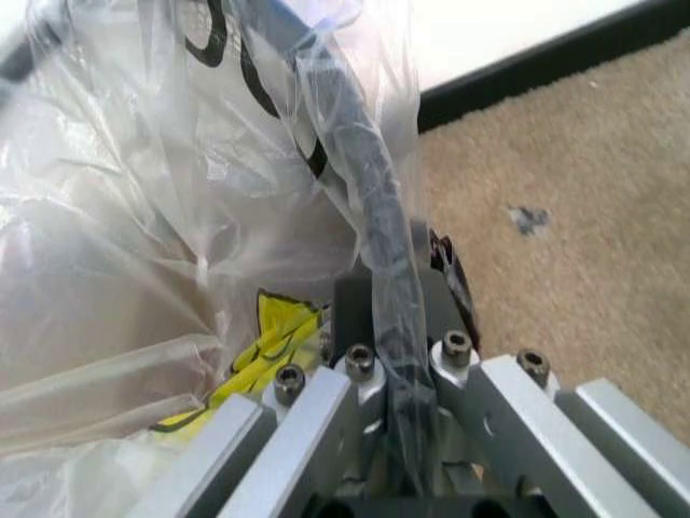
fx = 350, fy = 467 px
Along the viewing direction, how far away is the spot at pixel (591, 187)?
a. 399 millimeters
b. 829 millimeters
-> a.
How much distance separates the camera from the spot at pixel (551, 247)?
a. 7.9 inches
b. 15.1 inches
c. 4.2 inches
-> b.
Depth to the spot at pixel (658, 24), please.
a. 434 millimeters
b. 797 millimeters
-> a.
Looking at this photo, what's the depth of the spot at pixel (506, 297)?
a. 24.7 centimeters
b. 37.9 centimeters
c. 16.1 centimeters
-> b.
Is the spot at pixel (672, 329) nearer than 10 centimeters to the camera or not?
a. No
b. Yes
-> a.
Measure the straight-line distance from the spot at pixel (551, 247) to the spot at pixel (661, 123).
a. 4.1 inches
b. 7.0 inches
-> b.
